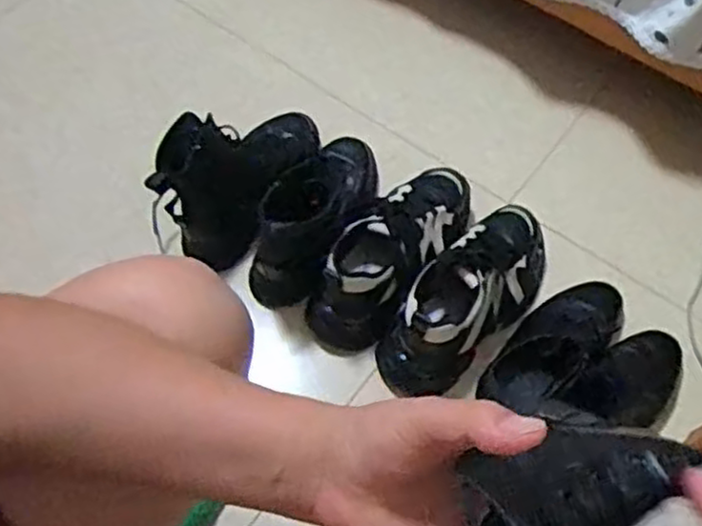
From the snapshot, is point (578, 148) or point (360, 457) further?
point (578, 148)

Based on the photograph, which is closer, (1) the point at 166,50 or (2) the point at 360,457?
(2) the point at 360,457

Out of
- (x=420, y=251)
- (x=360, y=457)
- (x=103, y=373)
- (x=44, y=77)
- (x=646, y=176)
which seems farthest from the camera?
(x=44, y=77)

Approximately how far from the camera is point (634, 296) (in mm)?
907

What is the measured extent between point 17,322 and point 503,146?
31.02 inches

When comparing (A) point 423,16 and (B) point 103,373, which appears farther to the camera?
(A) point 423,16

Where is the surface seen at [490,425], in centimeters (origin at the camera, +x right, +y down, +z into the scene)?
(5.5, 6.4, 29.1)

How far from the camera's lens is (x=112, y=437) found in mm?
366

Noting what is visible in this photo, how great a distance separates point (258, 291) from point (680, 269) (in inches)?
20.95

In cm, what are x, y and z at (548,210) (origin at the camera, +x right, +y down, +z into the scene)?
(26.2, -7.0, 97.5)

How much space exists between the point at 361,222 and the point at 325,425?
523 mm

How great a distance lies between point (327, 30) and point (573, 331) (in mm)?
683

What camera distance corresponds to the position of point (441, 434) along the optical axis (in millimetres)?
304

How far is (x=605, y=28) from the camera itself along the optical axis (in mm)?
942

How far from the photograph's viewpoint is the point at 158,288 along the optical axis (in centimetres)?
45.7

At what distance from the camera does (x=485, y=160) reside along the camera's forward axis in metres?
1.027

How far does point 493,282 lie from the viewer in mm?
830

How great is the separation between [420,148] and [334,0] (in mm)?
357

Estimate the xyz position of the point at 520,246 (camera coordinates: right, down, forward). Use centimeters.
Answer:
(19.6, -1.9, 85.5)

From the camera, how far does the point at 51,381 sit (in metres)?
0.363

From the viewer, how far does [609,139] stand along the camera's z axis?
103.5 centimetres

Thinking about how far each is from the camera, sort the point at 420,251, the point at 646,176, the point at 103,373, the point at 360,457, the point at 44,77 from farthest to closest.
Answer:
the point at 44,77 → the point at 646,176 → the point at 420,251 → the point at 103,373 → the point at 360,457

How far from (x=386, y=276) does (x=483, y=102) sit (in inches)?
15.91
